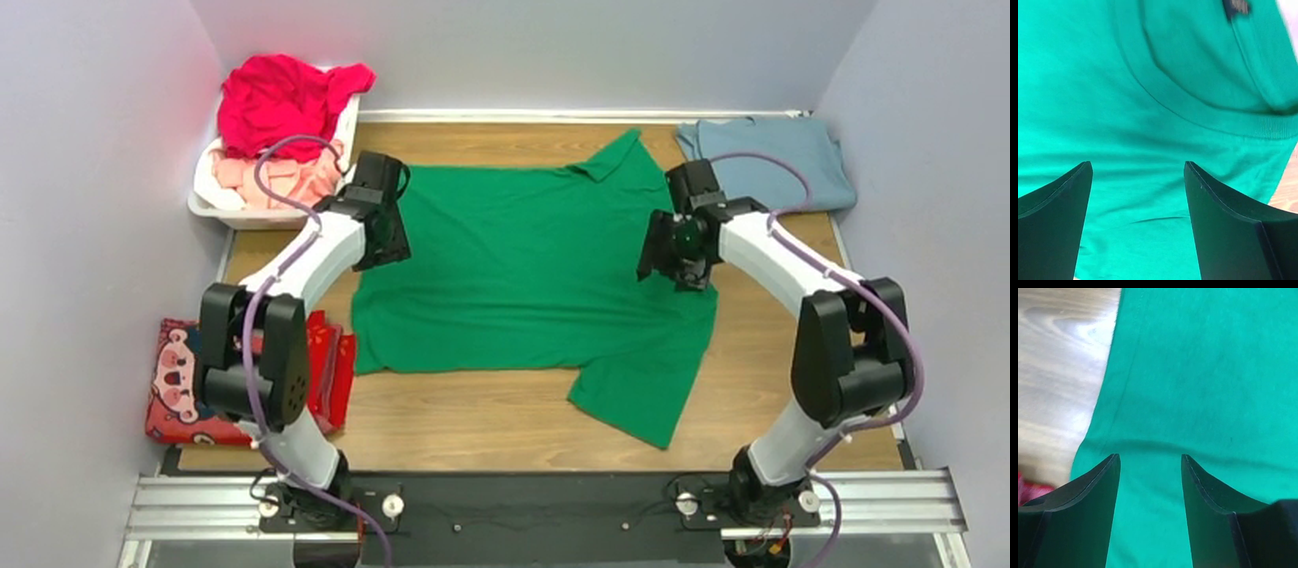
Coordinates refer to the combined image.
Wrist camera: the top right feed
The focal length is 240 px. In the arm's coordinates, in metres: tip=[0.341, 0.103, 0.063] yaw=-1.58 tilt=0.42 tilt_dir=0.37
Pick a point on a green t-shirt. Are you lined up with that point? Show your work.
Green t-shirt: pixel (1072, 80)
Going straight down, the gripper lands at: (1149, 132)
Offset right in the image ≈ -0.058 m
Offset up in the image ≈ 0.041 m
Image right, in the arm's axes = (cos(yaw), sin(yaw)) = (cos(-1.58), sin(-1.58)) = (-0.009, -1.000)
Image up, in the arm's axes = (-sin(yaw), cos(yaw)) = (1.000, -0.009)
Move = offset right * image right + offset up * image up = -0.058 * (-0.009, -1.000) + 0.041 * (1.000, -0.009) = (0.042, 0.058) m
New position = tip + move = (0.341, 0.103) + (0.042, 0.058) = (0.383, 0.161) m
Distance to move = sqrt(0.042^2 + 0.058^2) = 0.072 m
Lined up (within 0.02 m)? 0.072 >= 0.02, so no
